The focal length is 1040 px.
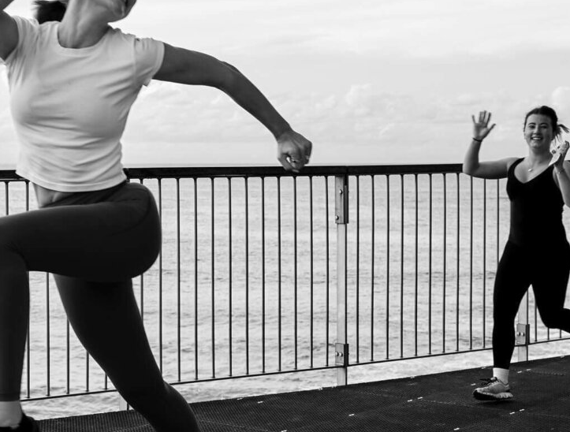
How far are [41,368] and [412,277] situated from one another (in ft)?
37.1

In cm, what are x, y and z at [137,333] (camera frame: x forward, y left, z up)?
(273, 39, -31)

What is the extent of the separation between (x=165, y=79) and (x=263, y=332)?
4269 mm

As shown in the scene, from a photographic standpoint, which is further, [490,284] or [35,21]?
[490,284]

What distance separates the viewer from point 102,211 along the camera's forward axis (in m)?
2.48

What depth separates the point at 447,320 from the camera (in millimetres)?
14484

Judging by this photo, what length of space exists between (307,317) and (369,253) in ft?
31.8

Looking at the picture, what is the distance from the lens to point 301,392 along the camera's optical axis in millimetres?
6116

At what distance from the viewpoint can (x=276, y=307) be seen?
16.0 metres

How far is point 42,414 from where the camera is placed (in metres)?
8.58

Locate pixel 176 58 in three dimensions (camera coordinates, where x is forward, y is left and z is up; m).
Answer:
(2.68, 0.28, 0.41)

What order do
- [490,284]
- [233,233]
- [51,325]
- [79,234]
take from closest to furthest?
[79,234] < [51,325] < [490,284] < [233,233]

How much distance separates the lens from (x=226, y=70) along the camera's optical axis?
2.73 metres

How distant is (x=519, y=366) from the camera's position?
7052mm

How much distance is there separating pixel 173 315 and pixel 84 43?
549 inches

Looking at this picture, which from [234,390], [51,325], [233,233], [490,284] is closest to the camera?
[234,390]

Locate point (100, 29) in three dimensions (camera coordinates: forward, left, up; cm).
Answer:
(259, 46, 47)

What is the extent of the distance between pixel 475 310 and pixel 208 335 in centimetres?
391

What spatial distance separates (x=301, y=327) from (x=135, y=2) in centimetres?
1238

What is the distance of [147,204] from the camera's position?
8.57ft

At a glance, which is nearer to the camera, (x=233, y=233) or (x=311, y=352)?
(x=311, y=352)

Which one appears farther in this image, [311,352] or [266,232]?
[266,232]

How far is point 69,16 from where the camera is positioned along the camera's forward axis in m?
2.60
